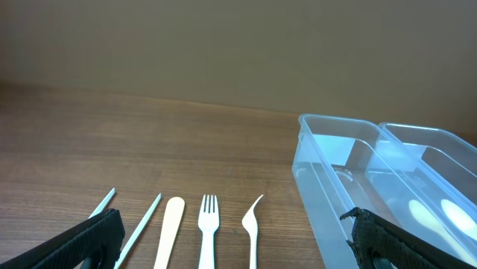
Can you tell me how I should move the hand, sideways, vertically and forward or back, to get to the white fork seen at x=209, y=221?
Travel 3.6 cm left, 15.6 cm down and 15.2 cm forward.
